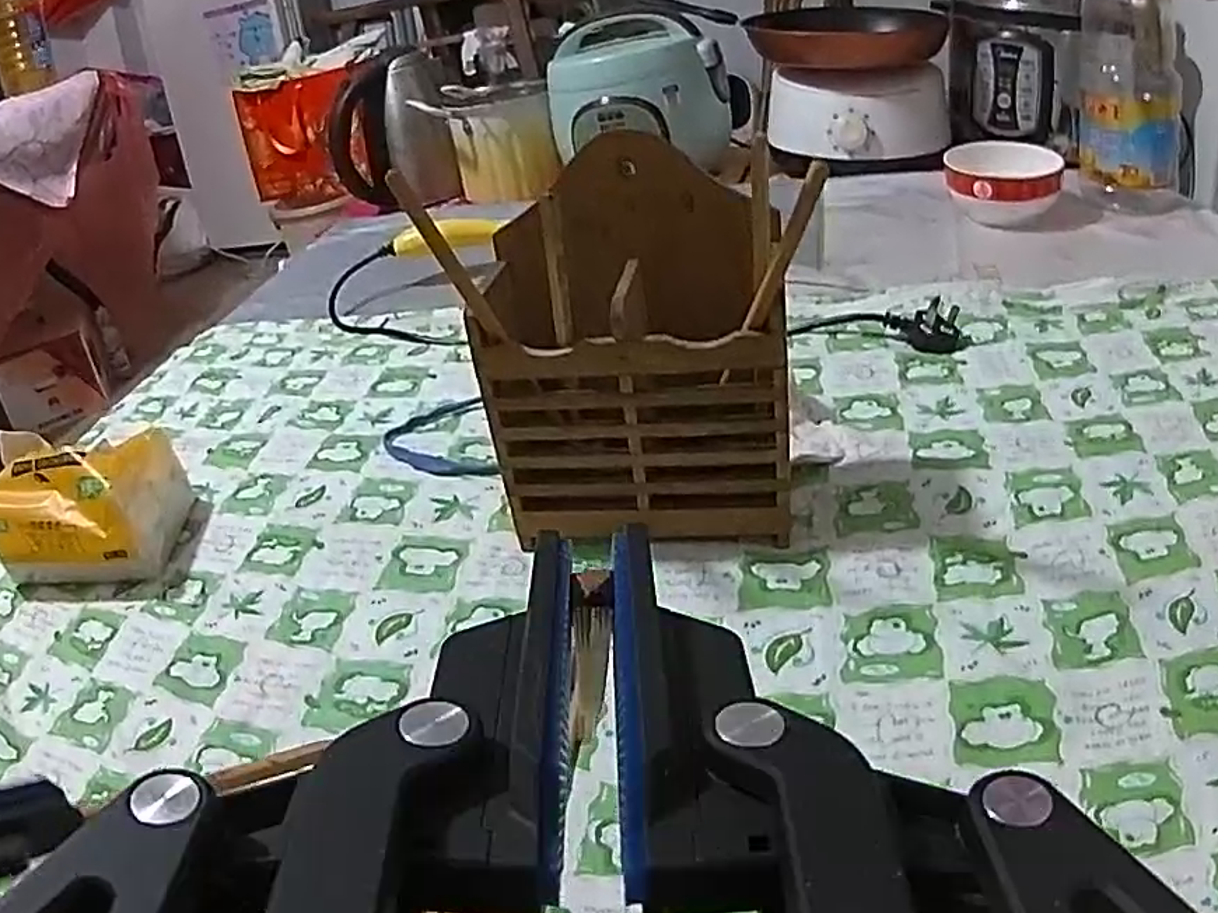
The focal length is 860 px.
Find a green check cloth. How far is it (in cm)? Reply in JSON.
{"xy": [1008, 581], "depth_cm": 35.6}
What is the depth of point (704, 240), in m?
0.413
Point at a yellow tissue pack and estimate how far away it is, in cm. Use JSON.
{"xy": [67, 513], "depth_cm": 42.9}
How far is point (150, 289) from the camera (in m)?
2.102
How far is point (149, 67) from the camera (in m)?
2.719
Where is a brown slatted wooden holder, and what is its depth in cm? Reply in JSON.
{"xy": [658, 423], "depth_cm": 39.8}
